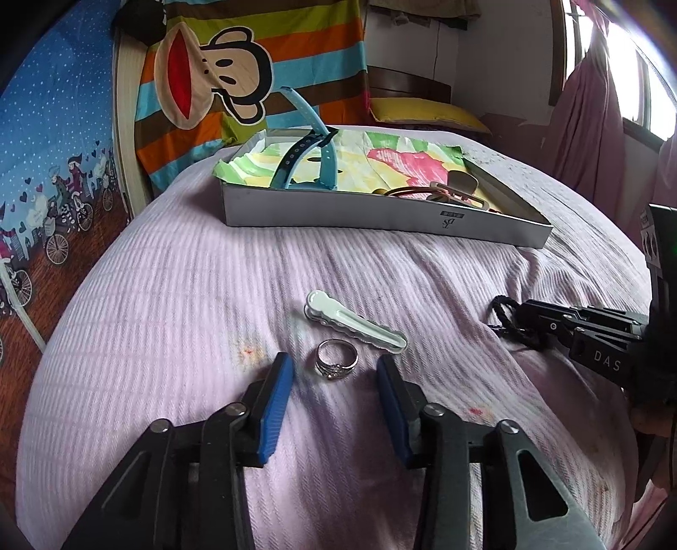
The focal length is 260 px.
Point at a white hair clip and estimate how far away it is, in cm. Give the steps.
Location: (356, 323)
Edge pixels: (306, 300), (405, 349)
Apparent size = √((405 - 306)² + (349 - 300)²) = 110 px
Physical size ≈ 5.5 cm
Depth = focal length · physical size / apparent size = 260 · 5.5 / 110 = 13.0 cm
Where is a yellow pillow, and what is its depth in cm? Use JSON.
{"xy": [423, 112], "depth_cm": 100.6}
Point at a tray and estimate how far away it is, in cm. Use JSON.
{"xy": [381, 220], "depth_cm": 19.4}
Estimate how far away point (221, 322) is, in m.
0.112
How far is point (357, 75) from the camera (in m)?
1.033
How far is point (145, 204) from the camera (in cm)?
104.4
